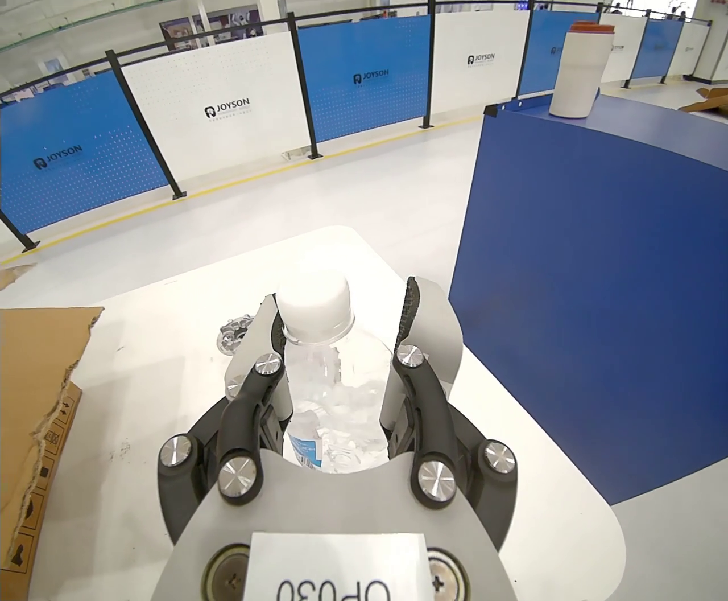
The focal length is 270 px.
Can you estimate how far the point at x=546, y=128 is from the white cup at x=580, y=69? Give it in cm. They're about 12.8 centimetres apart.
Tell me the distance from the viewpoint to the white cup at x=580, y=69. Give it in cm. 41.8 centimetres, roughly.
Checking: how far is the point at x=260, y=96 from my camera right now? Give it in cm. Roughly 237.6 centimetres from the viewpoint.
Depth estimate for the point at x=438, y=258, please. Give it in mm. Close to 1454 millimetres.
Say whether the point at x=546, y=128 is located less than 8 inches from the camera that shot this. No
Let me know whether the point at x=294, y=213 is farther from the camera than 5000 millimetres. No
